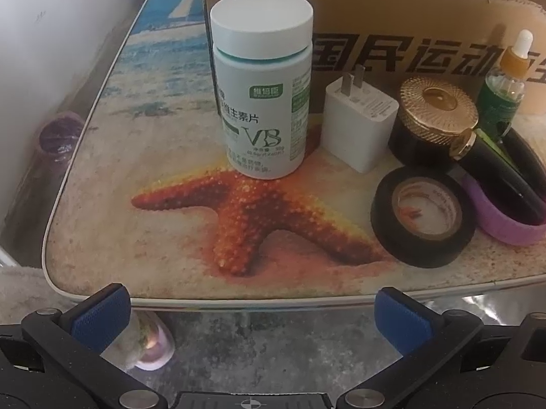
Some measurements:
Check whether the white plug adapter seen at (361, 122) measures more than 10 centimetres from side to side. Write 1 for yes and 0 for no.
0
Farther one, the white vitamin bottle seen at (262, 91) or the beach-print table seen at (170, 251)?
beach-print table
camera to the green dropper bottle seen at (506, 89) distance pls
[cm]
21.9
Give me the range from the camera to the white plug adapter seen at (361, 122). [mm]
220
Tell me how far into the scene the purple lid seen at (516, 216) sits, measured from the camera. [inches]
7.9
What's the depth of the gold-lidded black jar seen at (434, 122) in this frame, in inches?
8.5
